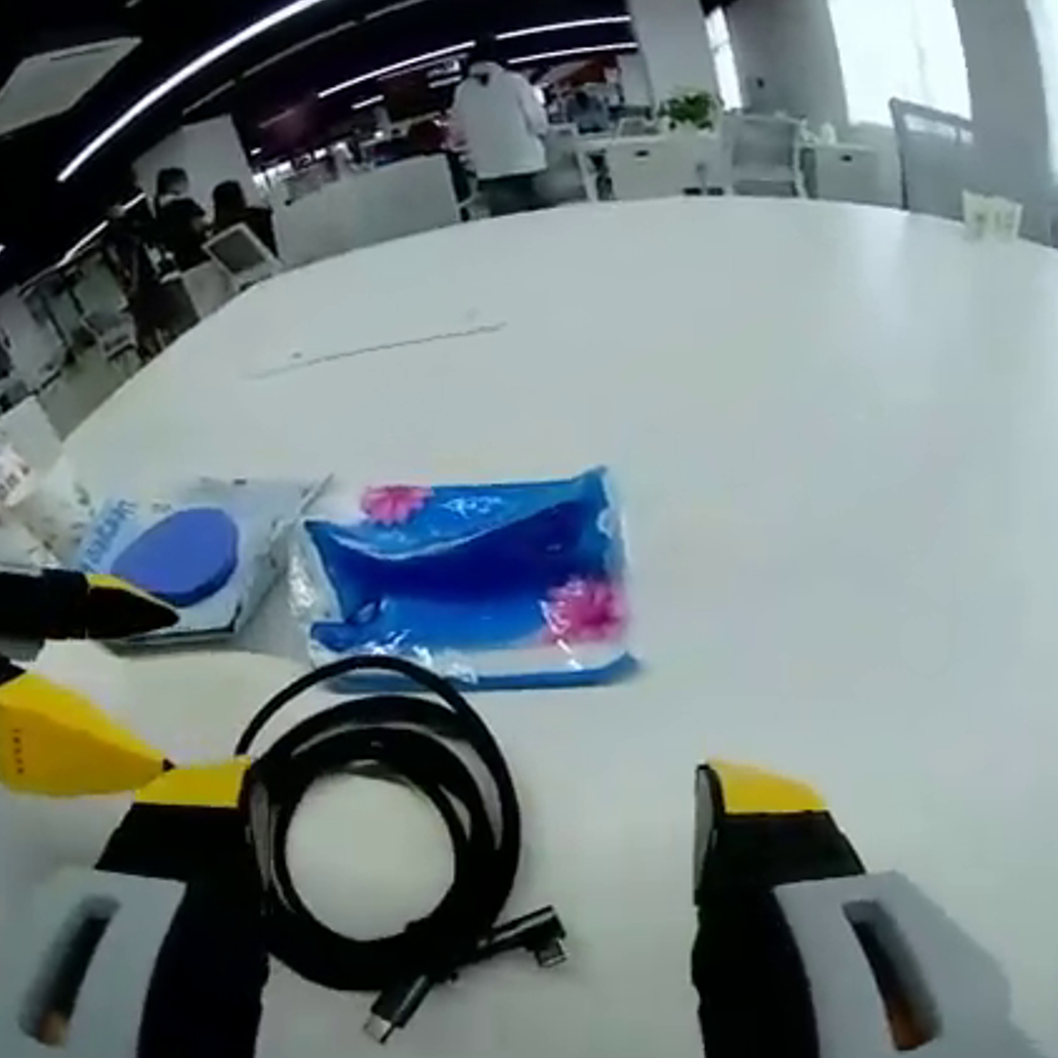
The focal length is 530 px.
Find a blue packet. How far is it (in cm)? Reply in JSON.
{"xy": [487, 585], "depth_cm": 21.2}
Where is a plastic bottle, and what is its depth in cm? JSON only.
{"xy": [41, 502], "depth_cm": 29.3}
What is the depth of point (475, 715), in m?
0.171
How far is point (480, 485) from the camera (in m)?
0.278
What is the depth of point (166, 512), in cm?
33.0
